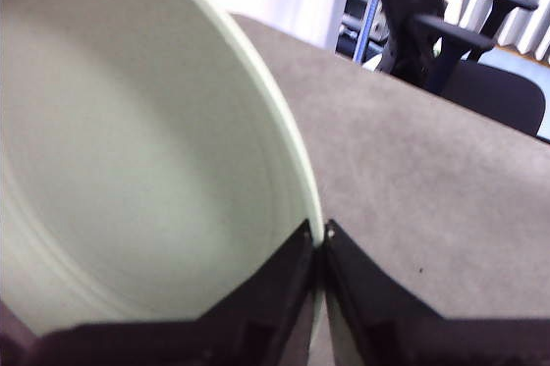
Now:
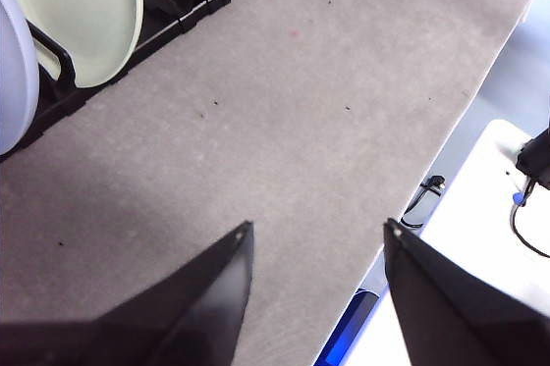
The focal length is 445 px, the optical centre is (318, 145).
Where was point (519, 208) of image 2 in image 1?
out of view
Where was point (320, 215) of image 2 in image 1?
out of view
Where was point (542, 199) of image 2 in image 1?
out of view
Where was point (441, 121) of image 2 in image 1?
out of view
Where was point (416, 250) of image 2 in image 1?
on the gripper
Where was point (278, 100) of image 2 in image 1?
out of view
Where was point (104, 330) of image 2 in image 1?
on the gripper
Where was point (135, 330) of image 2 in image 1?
on the gripper
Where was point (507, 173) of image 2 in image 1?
out of view
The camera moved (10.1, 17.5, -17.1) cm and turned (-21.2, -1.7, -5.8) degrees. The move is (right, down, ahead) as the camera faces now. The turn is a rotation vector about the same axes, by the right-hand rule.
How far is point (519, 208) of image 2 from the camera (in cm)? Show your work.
In image 1: out of view, so can't triangulate
Depth by eye ≈ 55.5 cm
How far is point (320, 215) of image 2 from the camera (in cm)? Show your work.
In image 1: out of view, so can't triangulate
Depth by eye ≈ 49.2 cm
